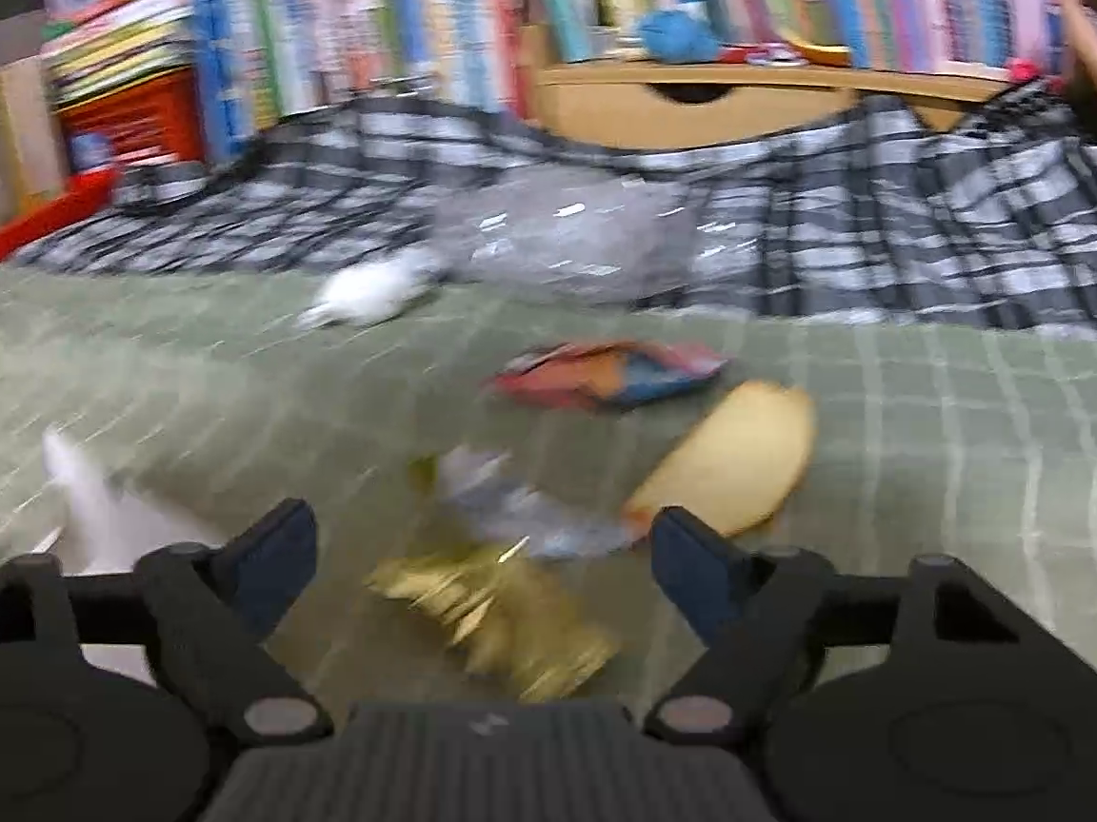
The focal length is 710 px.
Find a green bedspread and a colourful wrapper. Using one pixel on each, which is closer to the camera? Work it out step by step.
Green bedspread: pixel (976, 498), depth: about 19.4 cm
Colourful wrapper: pixel (609, 376), depth: about 25.5 cm
Depths: 19.4 < 25.5
Closer: green bedspread
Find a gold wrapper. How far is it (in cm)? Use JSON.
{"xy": [500, 616], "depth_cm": 18.0}
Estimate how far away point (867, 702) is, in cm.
5.3
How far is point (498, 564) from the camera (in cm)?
19.8
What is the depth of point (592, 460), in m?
0.246
